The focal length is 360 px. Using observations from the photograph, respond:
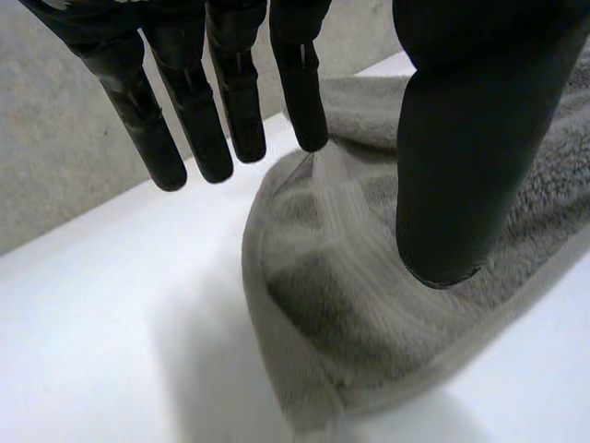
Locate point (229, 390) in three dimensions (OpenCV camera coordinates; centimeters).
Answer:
(-3.4, 8.5, 18.5)

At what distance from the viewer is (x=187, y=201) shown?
466 millimetres

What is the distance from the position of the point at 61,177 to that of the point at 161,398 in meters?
0.52

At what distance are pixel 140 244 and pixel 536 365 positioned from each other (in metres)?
0.36

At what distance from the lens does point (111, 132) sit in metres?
0.60

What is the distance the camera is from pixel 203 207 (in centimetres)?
42.8

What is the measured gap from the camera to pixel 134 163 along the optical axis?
24.76 inches

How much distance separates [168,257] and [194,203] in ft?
0.42

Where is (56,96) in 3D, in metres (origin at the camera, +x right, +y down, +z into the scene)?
(-0.367, -0.197, 0.550)

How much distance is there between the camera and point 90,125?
1.908 feet

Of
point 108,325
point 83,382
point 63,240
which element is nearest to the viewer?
point 83,382

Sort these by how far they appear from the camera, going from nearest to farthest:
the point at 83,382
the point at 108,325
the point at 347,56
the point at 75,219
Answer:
the point at 83,382 < the point at 108,325 < the point at 75,219 < the point at 347,56

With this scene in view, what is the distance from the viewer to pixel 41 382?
241 millimetres

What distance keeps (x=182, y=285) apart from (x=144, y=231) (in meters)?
0.17

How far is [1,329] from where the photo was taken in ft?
1.10

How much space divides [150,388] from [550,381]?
0.20m

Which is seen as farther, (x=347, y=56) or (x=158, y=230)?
(x=347, y=56)

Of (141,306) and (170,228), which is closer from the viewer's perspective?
(141,306)

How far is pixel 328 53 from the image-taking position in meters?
0.76

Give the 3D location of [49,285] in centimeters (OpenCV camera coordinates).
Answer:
(-26.6, 6.6, 38.6)

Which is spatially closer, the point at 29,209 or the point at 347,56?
the point at 29,209

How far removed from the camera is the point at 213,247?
32.4cm

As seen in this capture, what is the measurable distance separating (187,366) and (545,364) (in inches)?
7.00
